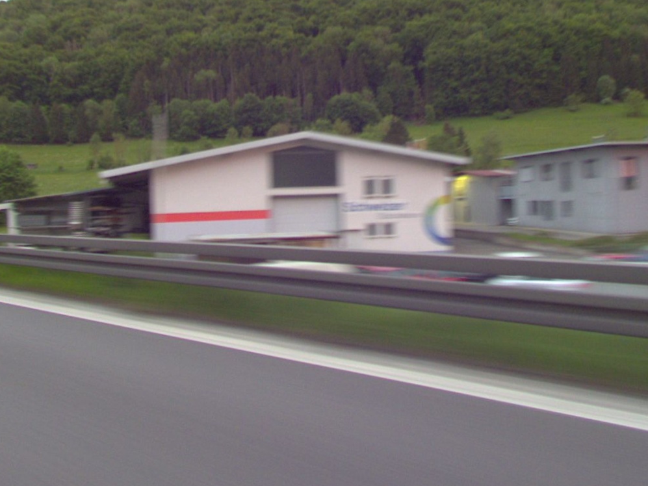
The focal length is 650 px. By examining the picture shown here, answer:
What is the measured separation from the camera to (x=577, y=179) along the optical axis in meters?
55.3

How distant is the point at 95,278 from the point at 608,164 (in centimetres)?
4830

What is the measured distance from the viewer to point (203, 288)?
917cm

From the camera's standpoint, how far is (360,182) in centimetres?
4503

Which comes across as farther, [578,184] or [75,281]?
[578,184]

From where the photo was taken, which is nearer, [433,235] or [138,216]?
[433,235]

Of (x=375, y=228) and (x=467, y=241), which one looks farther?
(x=467, y=241)

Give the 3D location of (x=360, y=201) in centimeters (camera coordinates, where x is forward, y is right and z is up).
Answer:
(4512, 255, 287)

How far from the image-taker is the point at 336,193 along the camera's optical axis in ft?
147

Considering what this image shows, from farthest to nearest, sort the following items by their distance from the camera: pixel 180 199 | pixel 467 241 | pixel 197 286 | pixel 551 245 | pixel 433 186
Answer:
pixel 467 241 → pixel 551 245 → pixel 433 186 → pixel 180 199 → pixel 197 286

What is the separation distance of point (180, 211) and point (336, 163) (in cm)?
1110

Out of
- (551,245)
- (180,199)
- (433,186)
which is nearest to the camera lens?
(180,199)

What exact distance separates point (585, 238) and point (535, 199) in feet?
37.7

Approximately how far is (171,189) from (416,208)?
1697 centimetres

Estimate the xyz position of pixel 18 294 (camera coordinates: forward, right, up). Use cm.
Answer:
(1107, -521, -85)

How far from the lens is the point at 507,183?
68.7m

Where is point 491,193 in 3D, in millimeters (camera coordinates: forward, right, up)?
(72367, 18671, 5362)

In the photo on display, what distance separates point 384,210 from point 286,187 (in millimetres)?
7089

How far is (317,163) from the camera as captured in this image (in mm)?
44616

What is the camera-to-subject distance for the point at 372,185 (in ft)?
150

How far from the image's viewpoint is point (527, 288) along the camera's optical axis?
566 centimetres

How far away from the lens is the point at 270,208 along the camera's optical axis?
44570mm

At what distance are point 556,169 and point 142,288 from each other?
54555 mm
